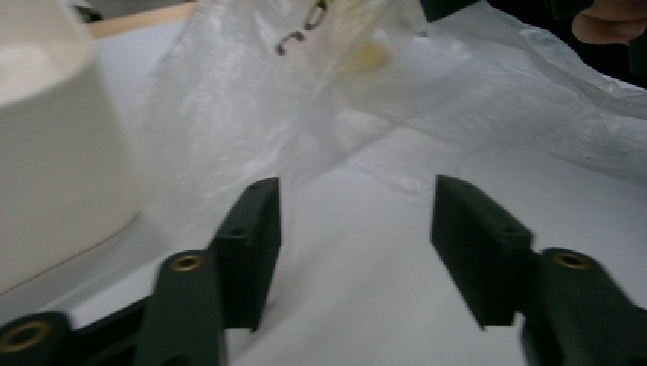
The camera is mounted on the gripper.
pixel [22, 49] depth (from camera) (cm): 29.8
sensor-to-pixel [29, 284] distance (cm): 16.4
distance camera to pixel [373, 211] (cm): 20.9
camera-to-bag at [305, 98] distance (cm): 28.1
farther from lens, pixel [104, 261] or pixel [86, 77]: pixel [104, 261]
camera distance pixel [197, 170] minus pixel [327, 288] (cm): 4.8
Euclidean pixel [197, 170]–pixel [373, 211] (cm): 11.9
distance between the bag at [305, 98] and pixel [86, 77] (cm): 17.3
